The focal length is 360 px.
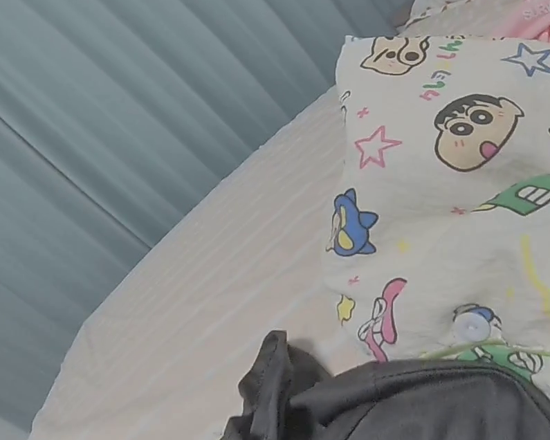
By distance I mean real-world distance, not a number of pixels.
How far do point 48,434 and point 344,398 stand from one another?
0.801 m

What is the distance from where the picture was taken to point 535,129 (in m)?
0.156

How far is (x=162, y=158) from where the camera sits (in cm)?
142.7

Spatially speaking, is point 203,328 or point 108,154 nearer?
point 203,328

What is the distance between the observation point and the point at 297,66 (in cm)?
137.1

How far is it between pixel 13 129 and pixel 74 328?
95.9cm

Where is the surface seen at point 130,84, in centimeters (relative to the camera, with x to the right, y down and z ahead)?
(-53.3, -52.1, 132.2)

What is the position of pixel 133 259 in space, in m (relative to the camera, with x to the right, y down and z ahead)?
(-0.622, 0.154, 1.540)

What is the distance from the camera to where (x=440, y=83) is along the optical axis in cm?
19.0

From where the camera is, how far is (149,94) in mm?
1344

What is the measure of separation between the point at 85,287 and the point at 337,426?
1677mm

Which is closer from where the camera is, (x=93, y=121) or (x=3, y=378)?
(x=93, y=121)

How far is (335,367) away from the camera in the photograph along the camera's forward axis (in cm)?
22.5

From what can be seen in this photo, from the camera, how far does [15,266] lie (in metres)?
1.479

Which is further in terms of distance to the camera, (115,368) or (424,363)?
(115,368)

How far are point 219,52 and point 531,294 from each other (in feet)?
4.635

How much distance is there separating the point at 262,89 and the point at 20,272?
4.369ft

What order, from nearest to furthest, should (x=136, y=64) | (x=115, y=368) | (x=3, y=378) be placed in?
(x=115, y=368) → (x=136, y=64) → (x=3, y=378)

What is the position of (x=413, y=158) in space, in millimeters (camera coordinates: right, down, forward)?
(67, -32, 173)

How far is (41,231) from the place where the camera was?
144.9 cm

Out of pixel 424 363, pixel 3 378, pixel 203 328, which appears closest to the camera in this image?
pixel 424 363

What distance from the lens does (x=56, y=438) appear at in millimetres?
559

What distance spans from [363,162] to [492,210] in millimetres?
78
